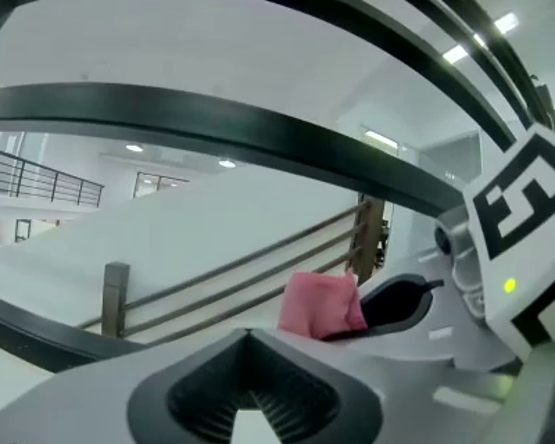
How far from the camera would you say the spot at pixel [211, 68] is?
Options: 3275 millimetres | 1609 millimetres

3275 millimetres

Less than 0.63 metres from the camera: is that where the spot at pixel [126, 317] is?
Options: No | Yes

No

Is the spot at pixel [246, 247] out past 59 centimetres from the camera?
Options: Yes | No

Yes

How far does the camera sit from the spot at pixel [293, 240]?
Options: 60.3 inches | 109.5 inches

60.3 inches

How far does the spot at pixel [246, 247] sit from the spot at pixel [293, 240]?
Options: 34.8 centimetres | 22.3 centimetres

34.8 centimetres

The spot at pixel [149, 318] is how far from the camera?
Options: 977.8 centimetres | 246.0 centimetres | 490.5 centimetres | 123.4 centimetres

123.4 centimetres

